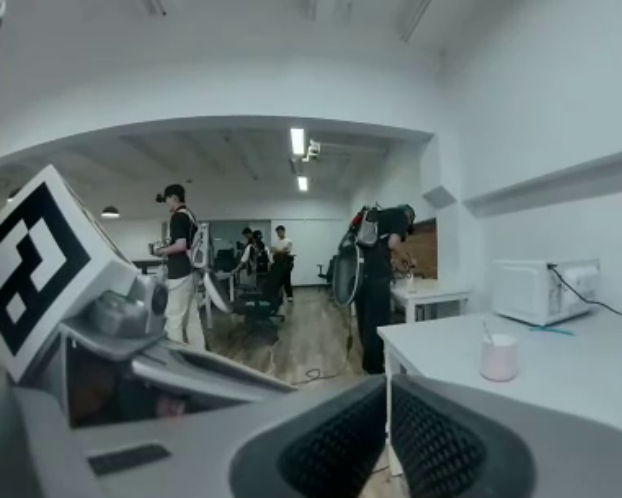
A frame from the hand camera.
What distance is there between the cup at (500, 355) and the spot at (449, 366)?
Roughly 0.5 ft.
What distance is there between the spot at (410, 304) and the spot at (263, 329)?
Roughly 8.2 ft.
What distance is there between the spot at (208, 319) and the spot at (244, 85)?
Roughly 9.9 ft.
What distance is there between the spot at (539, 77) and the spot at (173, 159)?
Roughly 22.5 ft.
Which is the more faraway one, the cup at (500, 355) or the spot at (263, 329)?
The spot at (263, 329).
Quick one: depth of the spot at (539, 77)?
Roughly 2.8 ft.
